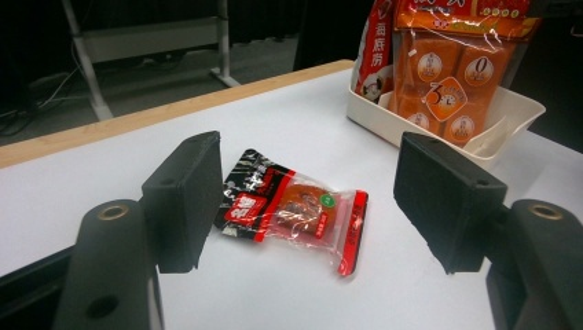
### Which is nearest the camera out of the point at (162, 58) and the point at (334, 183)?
the point at (334, 183)

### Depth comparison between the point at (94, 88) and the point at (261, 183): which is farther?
the point at (94, 88)

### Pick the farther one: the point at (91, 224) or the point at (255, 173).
the point at (255, 173)

